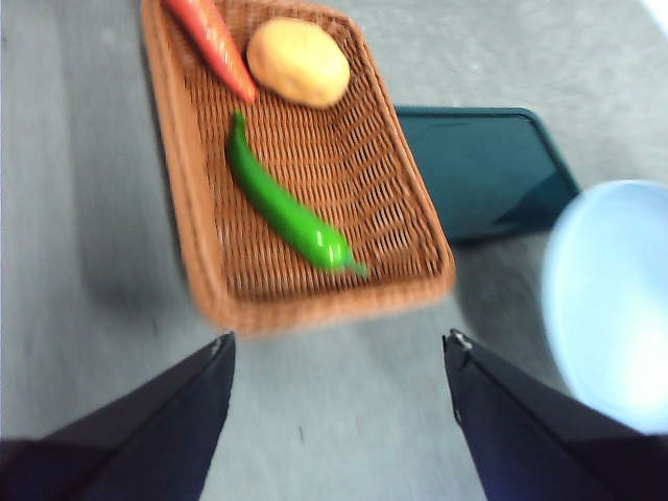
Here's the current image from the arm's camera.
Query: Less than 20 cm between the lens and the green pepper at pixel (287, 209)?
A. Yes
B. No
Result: B
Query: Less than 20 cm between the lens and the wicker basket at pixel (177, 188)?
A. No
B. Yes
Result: A
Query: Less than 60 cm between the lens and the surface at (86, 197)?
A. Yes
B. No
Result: A
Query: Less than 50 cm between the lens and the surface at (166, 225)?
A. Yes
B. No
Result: A
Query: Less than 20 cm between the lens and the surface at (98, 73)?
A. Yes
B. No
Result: B
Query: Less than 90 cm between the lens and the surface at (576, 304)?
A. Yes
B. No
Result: A
